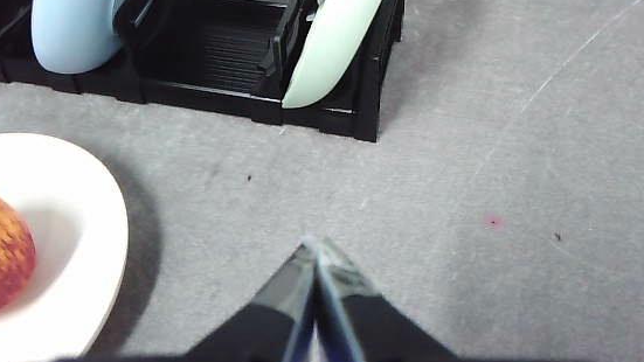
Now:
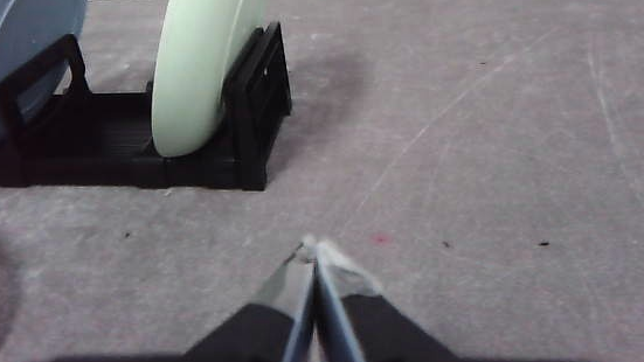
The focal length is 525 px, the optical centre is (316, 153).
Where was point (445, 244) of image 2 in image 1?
[557, 237]
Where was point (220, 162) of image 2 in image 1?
[337, 113]
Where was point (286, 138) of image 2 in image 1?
[397, 76]
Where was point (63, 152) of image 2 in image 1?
[174, 67]
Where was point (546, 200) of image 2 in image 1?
out of view
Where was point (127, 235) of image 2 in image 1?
[250, 178]
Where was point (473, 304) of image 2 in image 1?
[579, 308]
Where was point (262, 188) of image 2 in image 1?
[374, 140]
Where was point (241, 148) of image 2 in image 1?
[361, 106]
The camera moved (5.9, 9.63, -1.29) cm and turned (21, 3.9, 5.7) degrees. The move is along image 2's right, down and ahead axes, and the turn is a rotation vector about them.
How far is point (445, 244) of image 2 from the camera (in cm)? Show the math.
In image 1: (557, 237)
Lens distortion: small
Corrected for the turn = (557, 237) rotated by (-21, -3.9, -5.7) degrees = (560, 423)
Disparity in y = 423 − 244 = 179 px
Pixels from centre = 423 − 153 = 270 px
Depth = (focal length × move down − pixels from centre × move ahead) ÷ disparity = (525 × 9.63 − 270 × (-1.29)) ÷ 179 = (5055.75 − (-348.3)) ÷ 179 = 5404.05 ÷ 179 = 30.2 cm
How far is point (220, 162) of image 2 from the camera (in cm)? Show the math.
In image 1: (337, 113)
Lens distortion: small
Corrected for the turn = (337, 113) rotated by (-21, -3.9, -5.7) degrees = (307, 309)
Disparity in y = 309 − 162 = 147 px
Pixels from centre = 309 − 153 = 156 px
Depth = (focal length × move down − pixels from centre × move ahead) ÷ disparity = (525 × 9.63 − 156 × (-1.29)) ÷ 147 = (5055.75 − (-201.24)) ÷ 147 = 5256.99 ÷ 147 = 35.8 cm
